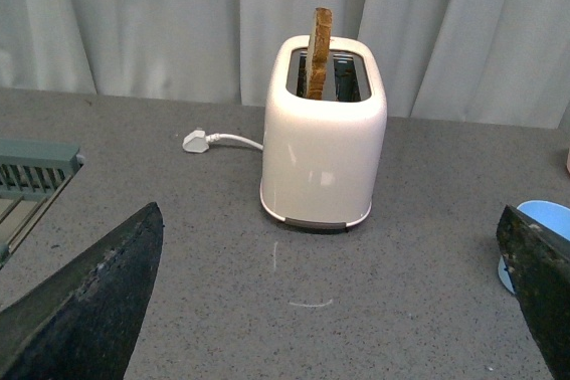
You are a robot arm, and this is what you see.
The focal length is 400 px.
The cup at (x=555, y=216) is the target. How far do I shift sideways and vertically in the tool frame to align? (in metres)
Right 0.271 m, down 0.209 m

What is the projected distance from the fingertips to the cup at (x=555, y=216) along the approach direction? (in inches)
9.7 in

